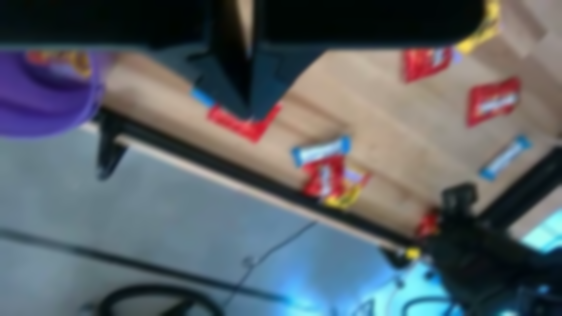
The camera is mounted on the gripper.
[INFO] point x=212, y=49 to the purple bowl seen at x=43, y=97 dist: 36.3 cm.
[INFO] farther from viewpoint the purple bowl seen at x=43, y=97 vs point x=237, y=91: The purple bowl seen at x=43, y=97.
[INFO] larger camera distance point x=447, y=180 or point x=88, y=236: Point x=88, y=236.
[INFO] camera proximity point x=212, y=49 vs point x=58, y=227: Point x=212, y=49.
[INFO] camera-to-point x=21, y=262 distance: 156.5 cm.
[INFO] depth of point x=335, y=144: 43.6 cm.
